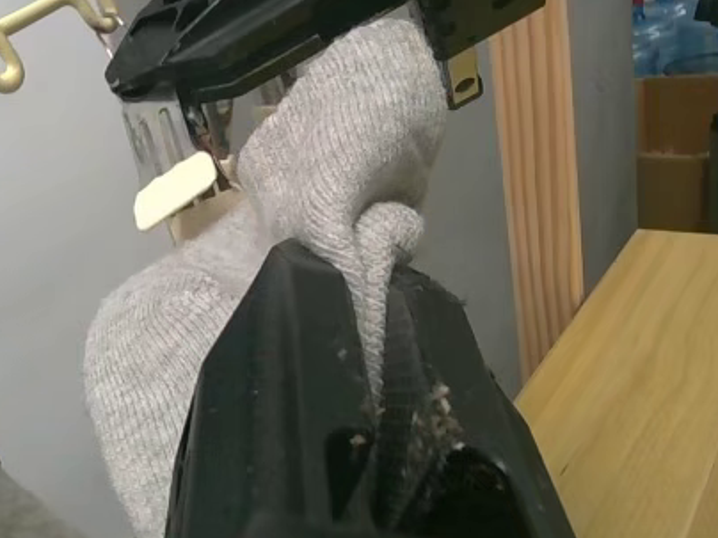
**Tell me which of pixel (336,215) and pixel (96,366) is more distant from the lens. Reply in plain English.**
I think pixel (96,366).

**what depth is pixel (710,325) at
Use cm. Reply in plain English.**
43.5 cm from the camera.

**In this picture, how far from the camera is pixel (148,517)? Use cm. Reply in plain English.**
Pixel (148,517) sits about 9.0 cm away.

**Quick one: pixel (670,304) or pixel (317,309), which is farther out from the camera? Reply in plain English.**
pixel (670,304)

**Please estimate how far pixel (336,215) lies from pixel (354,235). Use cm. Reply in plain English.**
Just about 0.3 cm.

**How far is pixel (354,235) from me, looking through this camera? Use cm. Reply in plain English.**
The camera is 8.6 cm from pixel (354,235).

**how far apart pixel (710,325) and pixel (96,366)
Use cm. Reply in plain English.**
~40.9 cm

